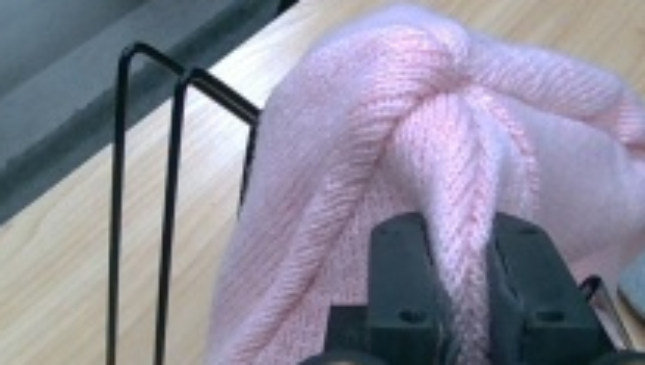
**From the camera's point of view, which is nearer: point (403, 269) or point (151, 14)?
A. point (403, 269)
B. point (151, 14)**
A

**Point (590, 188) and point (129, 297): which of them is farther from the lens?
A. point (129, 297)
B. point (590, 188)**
A

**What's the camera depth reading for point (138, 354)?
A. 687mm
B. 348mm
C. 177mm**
B

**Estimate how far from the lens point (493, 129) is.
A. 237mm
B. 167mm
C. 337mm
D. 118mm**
D

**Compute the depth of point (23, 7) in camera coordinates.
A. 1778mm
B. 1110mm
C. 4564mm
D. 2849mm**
A

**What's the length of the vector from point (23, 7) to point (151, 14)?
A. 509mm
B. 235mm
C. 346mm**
C

